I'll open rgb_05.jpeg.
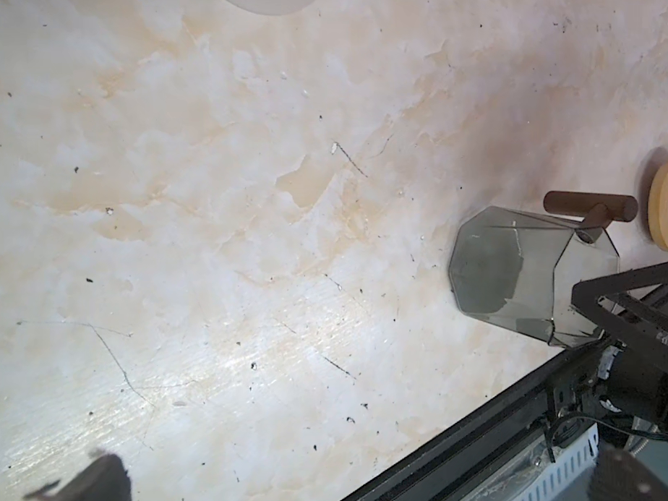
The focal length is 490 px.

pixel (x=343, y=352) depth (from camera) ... 35.4 cm.
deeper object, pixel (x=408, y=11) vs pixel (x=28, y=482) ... Pixel (x=408, y=11).
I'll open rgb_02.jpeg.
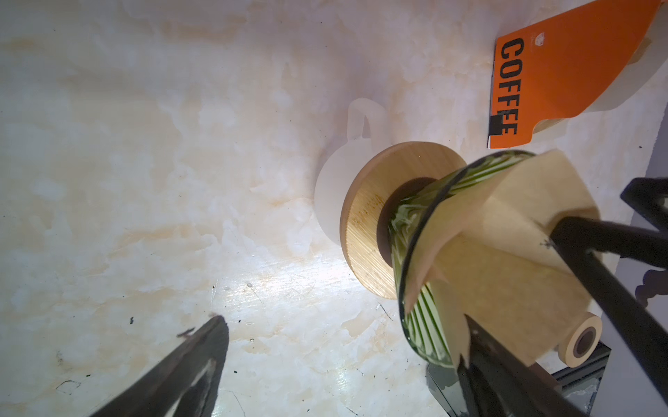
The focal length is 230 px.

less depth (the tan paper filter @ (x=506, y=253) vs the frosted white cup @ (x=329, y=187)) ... The tan paper filter.
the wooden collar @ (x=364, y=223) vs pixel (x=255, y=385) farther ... Pixel (x=255, y=385).
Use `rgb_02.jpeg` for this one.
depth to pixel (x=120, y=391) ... 20.7 cm.
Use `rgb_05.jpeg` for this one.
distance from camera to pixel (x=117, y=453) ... 28.7 cm.
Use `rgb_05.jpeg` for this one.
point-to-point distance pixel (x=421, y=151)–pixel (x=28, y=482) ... 30.6 cm.
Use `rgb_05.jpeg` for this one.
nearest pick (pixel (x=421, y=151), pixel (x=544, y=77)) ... Pixel (x=421, y=151).
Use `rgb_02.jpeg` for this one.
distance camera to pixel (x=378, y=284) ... 15.0 cm.
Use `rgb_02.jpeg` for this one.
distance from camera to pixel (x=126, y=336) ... 19.8 cm.
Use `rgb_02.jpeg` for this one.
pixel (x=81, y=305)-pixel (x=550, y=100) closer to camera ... Pixel (x=81, y=305).
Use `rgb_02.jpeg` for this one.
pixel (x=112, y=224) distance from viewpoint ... 17.9 cm.
